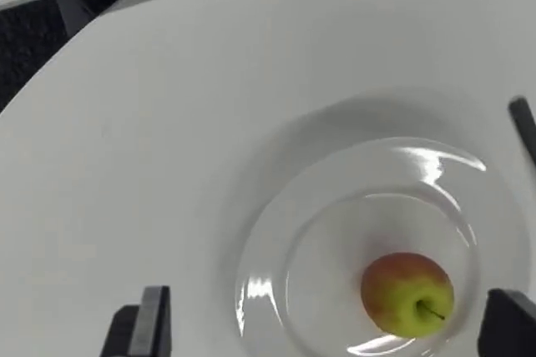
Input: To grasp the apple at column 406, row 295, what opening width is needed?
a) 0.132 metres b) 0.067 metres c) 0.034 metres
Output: b)
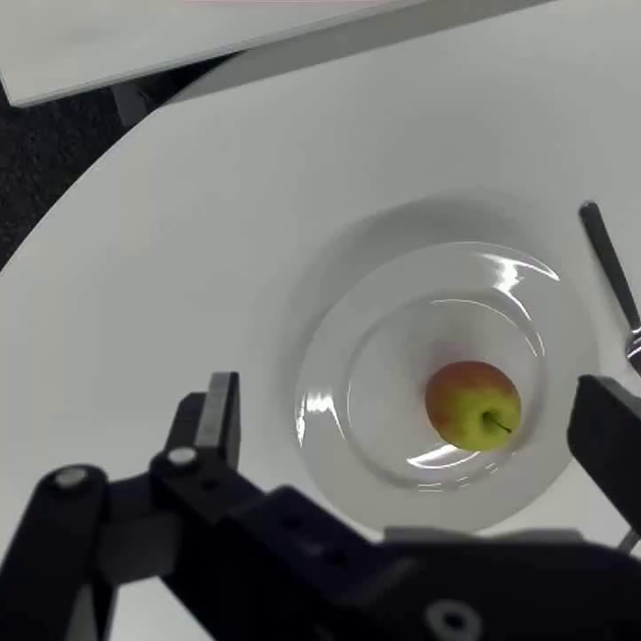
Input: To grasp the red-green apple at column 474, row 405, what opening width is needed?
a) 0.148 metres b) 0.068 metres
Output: b)
